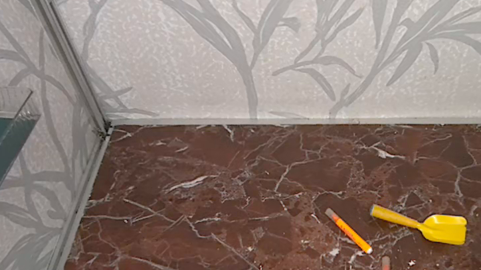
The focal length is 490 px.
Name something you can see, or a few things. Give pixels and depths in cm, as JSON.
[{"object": "yellow toy scoop", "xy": [442, 228], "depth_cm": 103.5}]
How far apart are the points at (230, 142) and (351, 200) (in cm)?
33.9
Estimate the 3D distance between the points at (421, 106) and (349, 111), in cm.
18.4
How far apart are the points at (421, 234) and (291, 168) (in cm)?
33.4
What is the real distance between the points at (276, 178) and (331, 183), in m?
0.130
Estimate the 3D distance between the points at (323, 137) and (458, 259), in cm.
43.3
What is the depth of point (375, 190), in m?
1.111
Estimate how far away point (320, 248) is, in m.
1.012
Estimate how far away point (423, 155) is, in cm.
117.7
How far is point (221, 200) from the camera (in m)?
1.089
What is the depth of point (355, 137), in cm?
121.0
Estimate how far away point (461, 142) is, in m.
1.209
